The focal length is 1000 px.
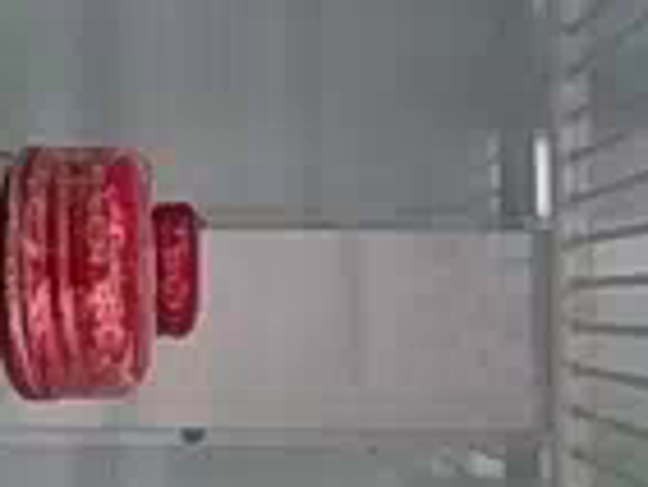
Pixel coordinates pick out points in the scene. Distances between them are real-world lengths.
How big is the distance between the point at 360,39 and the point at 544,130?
0.286 feet

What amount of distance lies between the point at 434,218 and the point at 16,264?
311 mm

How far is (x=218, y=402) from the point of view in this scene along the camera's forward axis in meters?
0.417

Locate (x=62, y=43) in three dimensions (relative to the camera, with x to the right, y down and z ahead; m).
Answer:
(-0.115, -0.087, 0.427)

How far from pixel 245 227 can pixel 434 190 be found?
0.082 m

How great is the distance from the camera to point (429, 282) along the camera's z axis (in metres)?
0.425

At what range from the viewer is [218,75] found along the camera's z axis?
43.1cm

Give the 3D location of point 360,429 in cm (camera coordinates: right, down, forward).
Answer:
(1.4, 7.8, 42.3)

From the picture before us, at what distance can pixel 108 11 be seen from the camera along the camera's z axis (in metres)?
0.429

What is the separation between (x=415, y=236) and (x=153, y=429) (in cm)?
13.8

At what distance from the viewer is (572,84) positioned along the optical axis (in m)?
0.419

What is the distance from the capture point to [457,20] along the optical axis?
43.8 cm

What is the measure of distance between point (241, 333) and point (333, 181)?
76 millimetres

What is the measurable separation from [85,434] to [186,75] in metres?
0.160

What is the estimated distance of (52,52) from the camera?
0.427 m

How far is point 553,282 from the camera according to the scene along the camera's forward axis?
1.379 feet

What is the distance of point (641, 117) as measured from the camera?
41.5 cm

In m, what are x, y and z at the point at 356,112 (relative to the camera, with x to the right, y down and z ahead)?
(0.012, -0.056, 0.434)
